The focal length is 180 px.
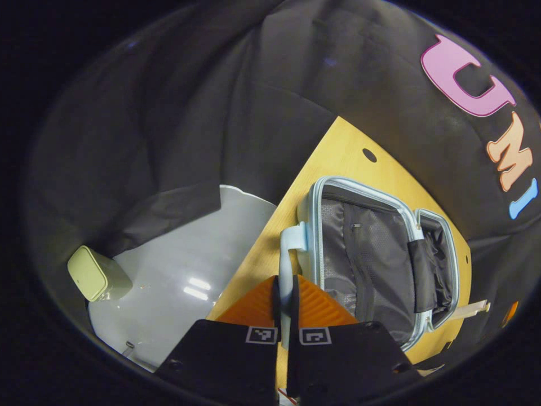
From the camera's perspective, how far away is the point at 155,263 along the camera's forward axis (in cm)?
61.2

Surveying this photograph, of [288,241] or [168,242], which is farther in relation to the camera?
[168,242]

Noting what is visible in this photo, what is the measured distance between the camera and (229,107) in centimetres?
55.5

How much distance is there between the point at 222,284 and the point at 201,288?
0.098 metres

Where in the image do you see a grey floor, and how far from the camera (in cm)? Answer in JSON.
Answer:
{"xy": [178, 282], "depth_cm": 61.8}

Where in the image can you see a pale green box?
(91, 273)

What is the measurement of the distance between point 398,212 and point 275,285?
10.51 inches

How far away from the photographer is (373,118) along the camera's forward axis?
17.44 inches

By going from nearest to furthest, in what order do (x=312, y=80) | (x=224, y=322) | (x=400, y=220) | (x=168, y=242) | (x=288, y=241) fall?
(x=224, y=322) < (x=288, y=241) < (x=400, y=220) < (x=312, y=80) < (x=168, y=242)

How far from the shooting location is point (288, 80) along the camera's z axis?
45.5cm

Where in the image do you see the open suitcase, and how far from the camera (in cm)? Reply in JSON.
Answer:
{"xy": [375, 254], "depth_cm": 22.0}

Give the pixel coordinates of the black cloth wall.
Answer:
(172, 113)

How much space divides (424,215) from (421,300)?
0.221 metres

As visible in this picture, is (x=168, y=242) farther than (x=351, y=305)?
Yes

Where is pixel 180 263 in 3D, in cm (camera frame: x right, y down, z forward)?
(-39.1, 28.4, 66.1)

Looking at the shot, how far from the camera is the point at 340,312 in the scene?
3.18 inches

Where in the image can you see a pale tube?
(468, 309)

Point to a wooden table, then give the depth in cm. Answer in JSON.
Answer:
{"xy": [336, 163], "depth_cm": 37.6}

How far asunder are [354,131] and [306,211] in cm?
47.7

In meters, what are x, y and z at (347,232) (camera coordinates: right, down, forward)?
(0.105, 0.045, 0.227)

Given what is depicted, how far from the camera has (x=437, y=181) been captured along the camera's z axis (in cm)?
45.2

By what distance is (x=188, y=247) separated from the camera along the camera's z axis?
0.712 m

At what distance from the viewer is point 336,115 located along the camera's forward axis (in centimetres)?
50.5
